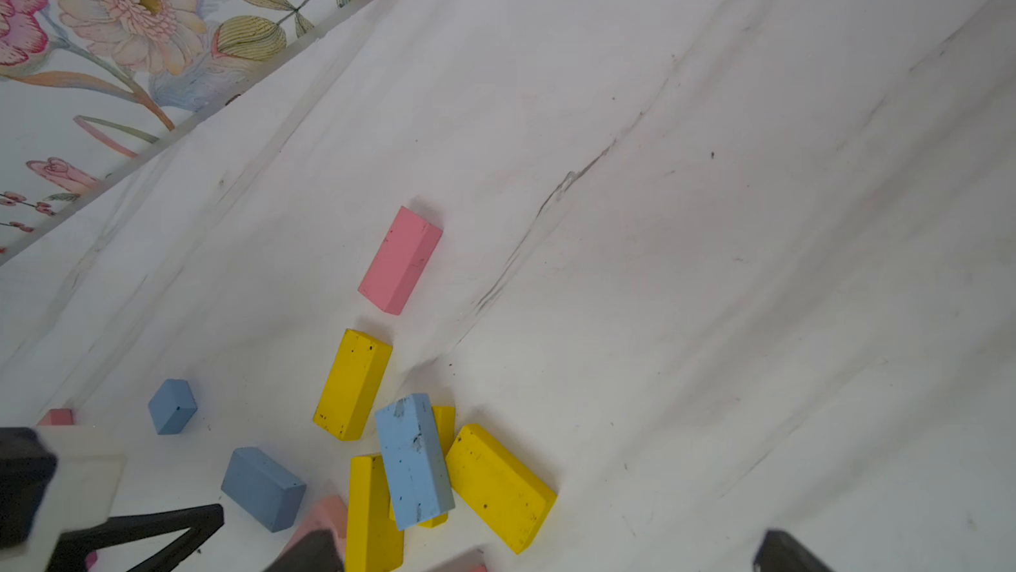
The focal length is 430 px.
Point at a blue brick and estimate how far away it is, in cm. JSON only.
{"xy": [172, 406], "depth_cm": 34.1}
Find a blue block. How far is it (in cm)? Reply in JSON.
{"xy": [258, 481], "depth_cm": 29.1}
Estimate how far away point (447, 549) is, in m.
0.24
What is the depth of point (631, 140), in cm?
24.6
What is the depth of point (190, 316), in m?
0.38
